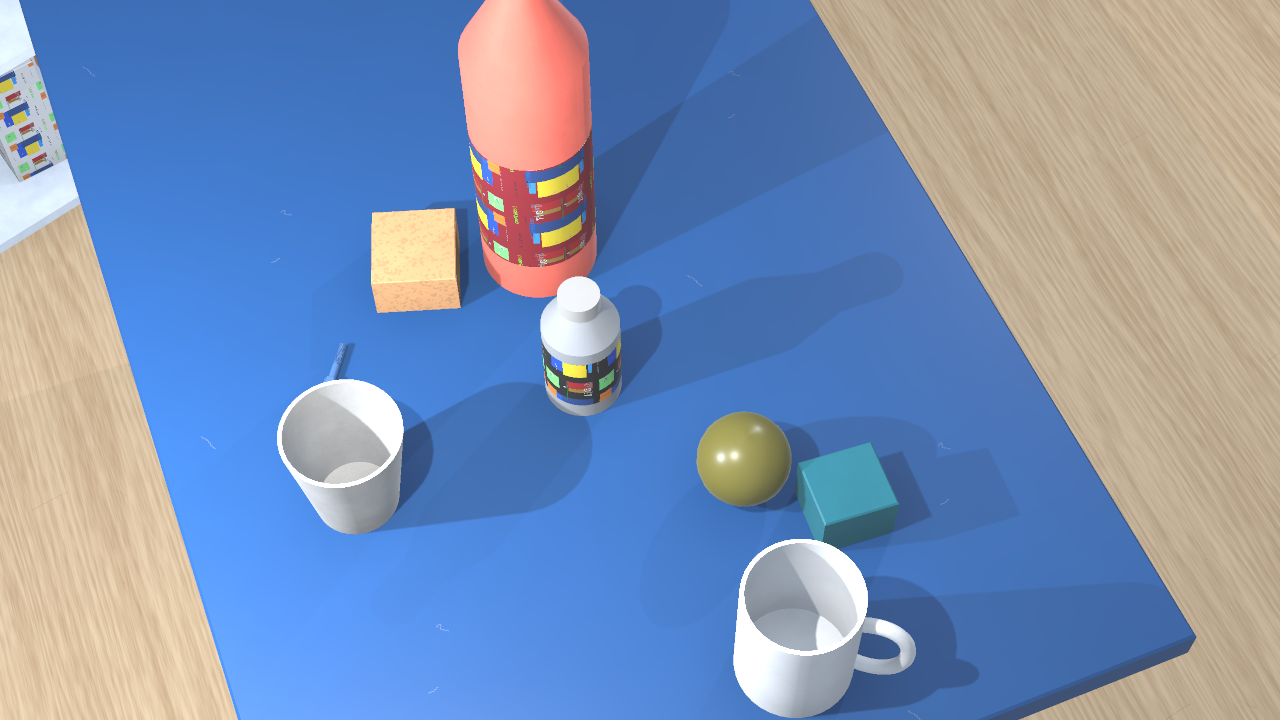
Input: how about the cup near [345, 451], is it farther than 270 centimetres from the camera
Answer yes or no.
Output: no
Input: how about the mug near [806, 616], is it farther than 60 centimetres from the camera
Answer yes or no.
Output: yes
Input: how about the bolt near [336, 363], is it farther than 240 centimetres from the camera
Answer yes or no.
Output: no
Input: how about the ball near [744, 459], is it farther than 100 centimetres from the camera
Answer yes or no.
Output: yes
Input: how about the point at [174, 530], is it farther than 300 centimetres from the camera
Answer yes or no.
Output: no
Input: how about the point at [580, 171], is it farther than 200 centimetres from the camera
Answer yes or no.
Output: no
